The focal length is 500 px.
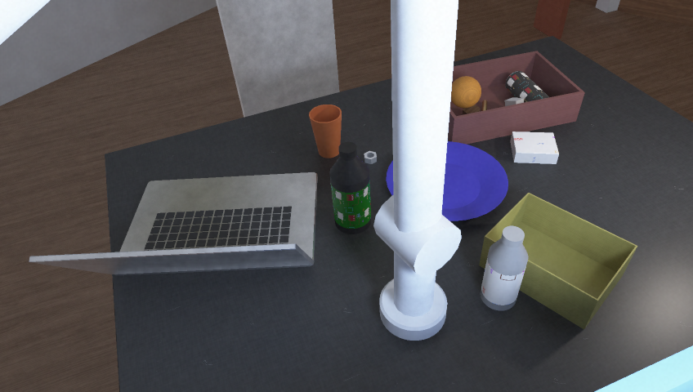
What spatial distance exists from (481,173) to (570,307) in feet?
1.123

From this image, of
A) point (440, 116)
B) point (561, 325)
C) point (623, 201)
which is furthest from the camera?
point (623, 201)

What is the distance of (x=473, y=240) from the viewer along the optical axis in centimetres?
90.1

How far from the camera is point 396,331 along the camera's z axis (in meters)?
0.756

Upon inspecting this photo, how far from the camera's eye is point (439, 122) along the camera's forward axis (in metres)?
0.516

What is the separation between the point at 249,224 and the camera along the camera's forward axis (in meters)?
0.944

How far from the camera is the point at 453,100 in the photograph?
44.38 inches

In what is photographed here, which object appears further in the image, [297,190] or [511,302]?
[297,190]

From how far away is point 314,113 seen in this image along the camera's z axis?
106.5 centimetres

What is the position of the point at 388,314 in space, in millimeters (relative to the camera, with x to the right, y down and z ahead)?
(63, 179, 759)

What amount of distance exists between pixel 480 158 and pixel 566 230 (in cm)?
24.7

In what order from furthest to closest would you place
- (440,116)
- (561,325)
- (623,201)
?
(623,201)
(561,325)
(440,116)

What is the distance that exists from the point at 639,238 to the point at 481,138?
1.206 ft

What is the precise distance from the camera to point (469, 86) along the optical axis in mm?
1101

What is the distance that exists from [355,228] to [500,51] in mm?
775

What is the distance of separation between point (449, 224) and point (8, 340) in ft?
5.867

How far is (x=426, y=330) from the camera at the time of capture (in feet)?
2.441

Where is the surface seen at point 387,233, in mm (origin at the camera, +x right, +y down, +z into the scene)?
(54, 50, 658)

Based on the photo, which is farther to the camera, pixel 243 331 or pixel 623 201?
pixel 623 201

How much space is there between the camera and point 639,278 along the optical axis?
821 mm

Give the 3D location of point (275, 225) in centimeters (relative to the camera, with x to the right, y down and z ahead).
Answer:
(-13.2, 5.6, 93.9)

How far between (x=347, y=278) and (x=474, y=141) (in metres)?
0.453
